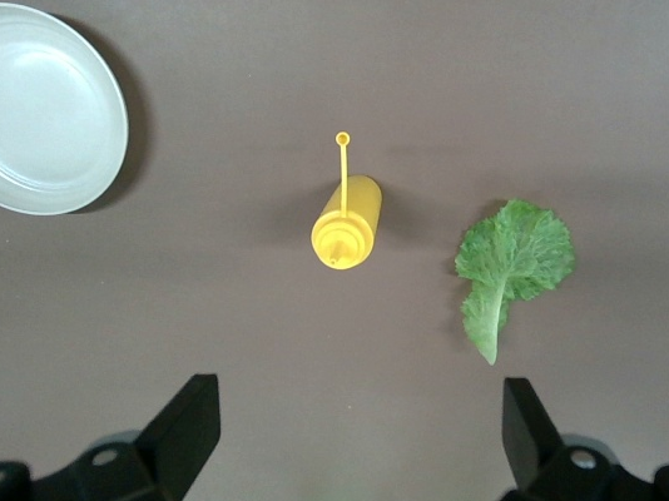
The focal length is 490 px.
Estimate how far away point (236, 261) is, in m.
0.526
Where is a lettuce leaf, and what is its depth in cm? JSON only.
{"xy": [515, 254], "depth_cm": 49.9}
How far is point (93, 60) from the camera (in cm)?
45.6
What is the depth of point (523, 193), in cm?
50.2
